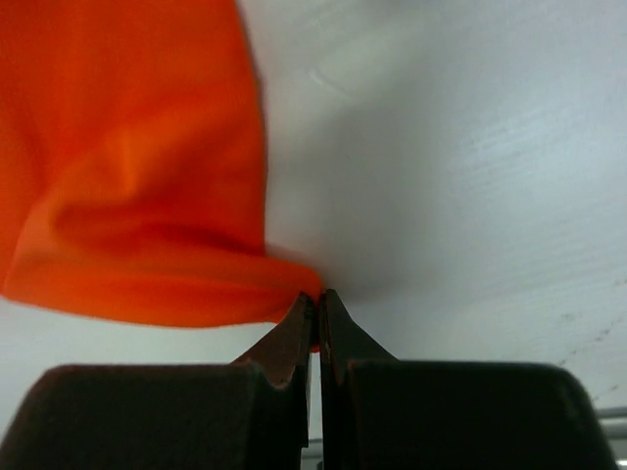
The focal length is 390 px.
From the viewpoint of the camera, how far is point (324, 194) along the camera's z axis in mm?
130

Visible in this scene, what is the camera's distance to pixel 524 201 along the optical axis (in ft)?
0.388

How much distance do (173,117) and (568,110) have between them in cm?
11.2

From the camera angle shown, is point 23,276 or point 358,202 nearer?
point 358,202

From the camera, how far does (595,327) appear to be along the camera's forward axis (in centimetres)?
13.8

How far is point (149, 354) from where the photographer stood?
7.91 inches

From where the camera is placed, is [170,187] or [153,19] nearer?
[153,19]

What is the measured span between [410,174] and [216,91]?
64 millimetres

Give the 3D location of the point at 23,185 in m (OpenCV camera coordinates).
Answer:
(-0.109, -0.019, 0.140)

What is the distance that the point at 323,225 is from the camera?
13.7 cm

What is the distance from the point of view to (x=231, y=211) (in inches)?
5.25

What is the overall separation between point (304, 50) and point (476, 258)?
8.7cm

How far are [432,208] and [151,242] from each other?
3.92 inches

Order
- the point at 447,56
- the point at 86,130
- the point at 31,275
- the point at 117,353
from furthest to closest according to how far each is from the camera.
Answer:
the point at 117,353 > the point at 31,275 > the point at 86,130 > the point at 447,56

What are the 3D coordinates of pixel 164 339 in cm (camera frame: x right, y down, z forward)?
(-7.7, 5.1, 19.0)

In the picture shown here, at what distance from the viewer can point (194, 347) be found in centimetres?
18.9

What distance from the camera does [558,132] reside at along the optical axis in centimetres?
10.6

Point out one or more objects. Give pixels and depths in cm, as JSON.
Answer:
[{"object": "orange-red t-shirt", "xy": [126, 176], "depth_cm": 12.6}]
